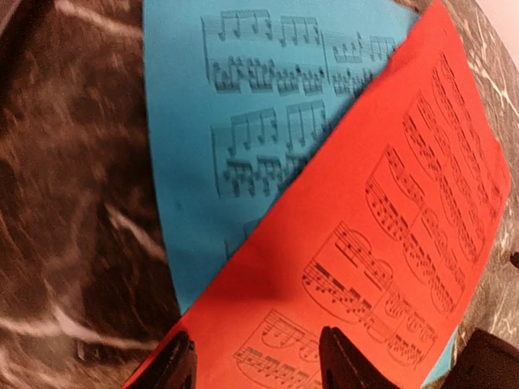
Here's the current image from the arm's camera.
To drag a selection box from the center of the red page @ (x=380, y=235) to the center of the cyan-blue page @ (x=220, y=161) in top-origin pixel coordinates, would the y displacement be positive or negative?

negative

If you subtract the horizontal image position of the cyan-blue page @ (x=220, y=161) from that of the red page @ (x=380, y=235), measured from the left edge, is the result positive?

yes

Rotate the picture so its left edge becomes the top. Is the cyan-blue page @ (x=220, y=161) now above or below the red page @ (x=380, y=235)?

above

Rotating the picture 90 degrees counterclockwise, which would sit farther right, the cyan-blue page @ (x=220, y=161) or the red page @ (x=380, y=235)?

the red page

